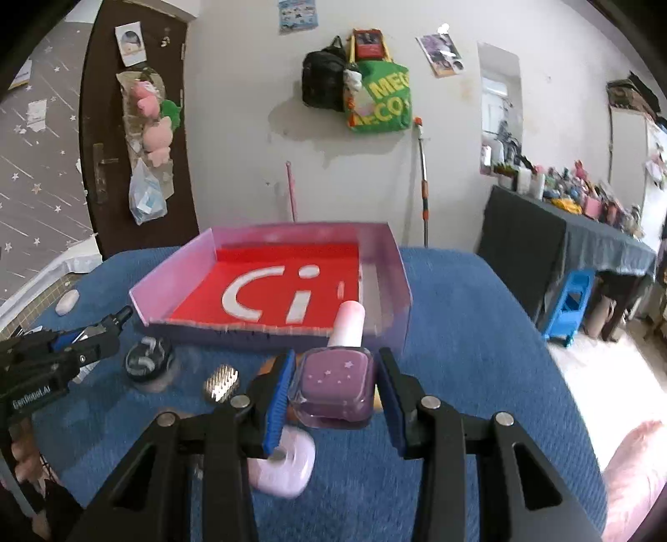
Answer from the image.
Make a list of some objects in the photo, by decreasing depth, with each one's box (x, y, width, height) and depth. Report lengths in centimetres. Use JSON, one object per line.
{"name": "green tote bag", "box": [344, 34, 68, 99], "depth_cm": 92.9}
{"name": "clear plastic bag", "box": [129, 158, 38, 67], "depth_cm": 84.8}
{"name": "pink plush toy", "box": [143, 117, 30, 50], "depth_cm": 81.0}
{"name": "pink box", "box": [129, 223, 283, 131], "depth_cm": 33.8}
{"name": "silver metallic object", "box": [203, 364, 37, 39], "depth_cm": 19.2}
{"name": "white computer mouse", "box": [247, 426, 68, 72], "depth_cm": 12.9}
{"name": "silver metallic object", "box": [495, 412, 19, 15], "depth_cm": 6.0}

